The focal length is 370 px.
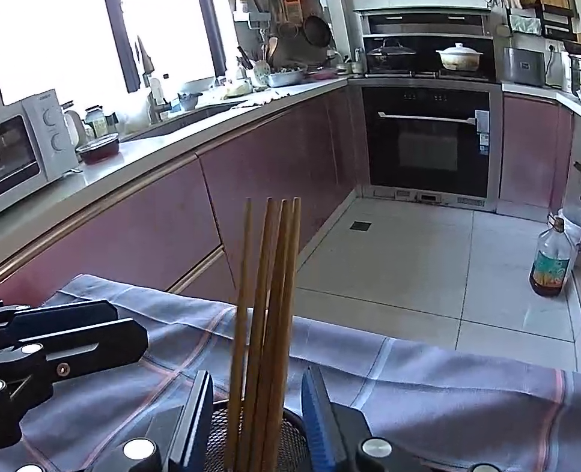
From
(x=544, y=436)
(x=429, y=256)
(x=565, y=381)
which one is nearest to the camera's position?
(x=544, y=436)

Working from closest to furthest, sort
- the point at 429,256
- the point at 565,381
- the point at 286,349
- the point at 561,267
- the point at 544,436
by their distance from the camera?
1. the point at 286,349
2. the point at 544,436
3. the point at 565,381
4. the point at 561,267
5. the point at 429,256

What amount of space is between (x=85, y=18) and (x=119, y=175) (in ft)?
3.579

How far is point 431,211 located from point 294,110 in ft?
3.595

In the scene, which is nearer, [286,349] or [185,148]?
[286,349]

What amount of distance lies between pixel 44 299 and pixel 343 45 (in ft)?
8.158

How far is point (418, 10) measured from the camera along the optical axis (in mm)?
2039

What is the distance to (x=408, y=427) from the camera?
23.4 centimetres

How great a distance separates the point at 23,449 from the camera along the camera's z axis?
23.8 cm

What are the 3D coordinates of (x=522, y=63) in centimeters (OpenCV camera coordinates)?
(130.1, -100.6, 160.2)

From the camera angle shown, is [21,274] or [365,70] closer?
[21,274]

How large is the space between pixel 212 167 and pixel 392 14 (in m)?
1.928

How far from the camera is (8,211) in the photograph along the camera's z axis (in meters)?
0.716

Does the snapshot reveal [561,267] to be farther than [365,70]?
No

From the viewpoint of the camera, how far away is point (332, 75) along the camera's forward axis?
2.126m

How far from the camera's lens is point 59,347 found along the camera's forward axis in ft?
0.364

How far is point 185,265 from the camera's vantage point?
103.1 centimetres

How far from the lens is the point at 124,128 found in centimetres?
137.0

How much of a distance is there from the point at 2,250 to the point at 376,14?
2.548 metres

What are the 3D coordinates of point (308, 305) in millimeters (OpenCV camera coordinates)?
(77, 290, 1521)

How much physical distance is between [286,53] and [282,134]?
1148mm

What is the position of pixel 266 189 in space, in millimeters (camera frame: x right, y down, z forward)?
(-90, -179, 1407)

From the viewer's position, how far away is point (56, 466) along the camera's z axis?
227 millimetres
